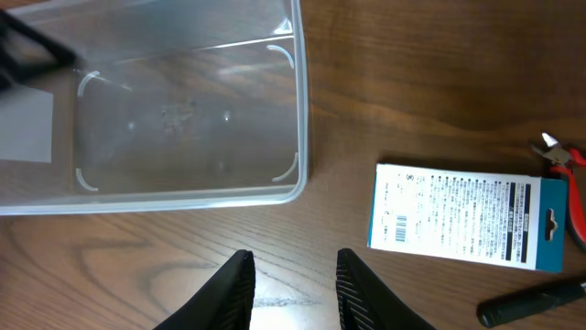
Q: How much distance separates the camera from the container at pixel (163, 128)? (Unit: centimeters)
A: Approximately 34.0cm.
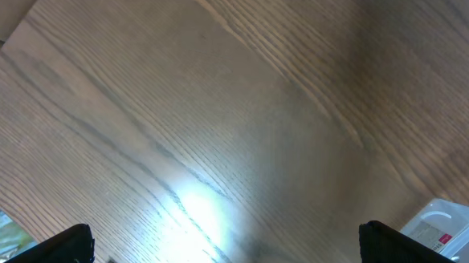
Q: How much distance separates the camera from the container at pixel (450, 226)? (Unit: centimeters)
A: Approximately 29.9cm.
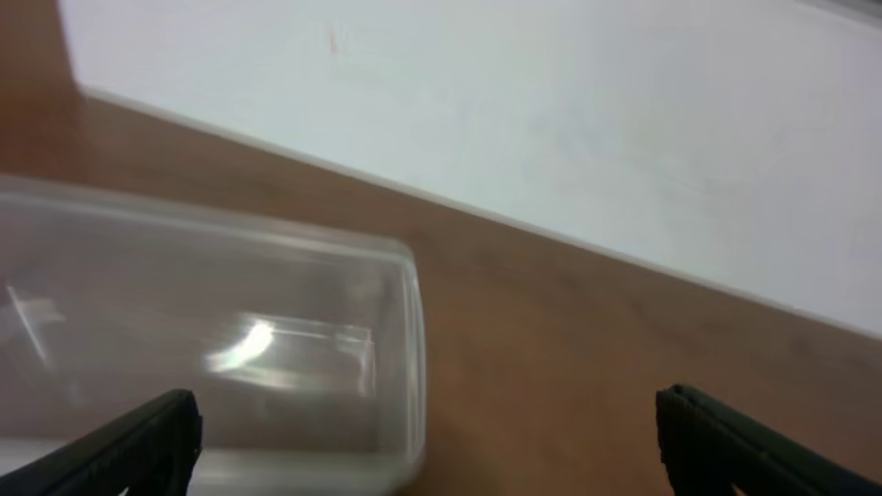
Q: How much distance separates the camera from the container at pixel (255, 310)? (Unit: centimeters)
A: Approximately 41.4cm.
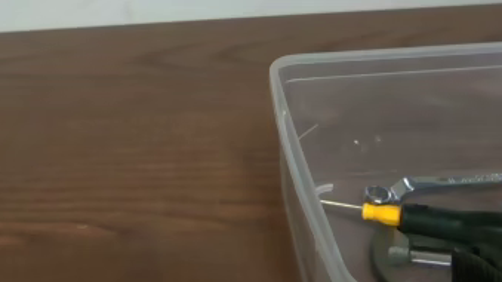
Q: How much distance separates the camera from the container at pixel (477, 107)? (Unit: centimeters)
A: Approximately 34.4cm.
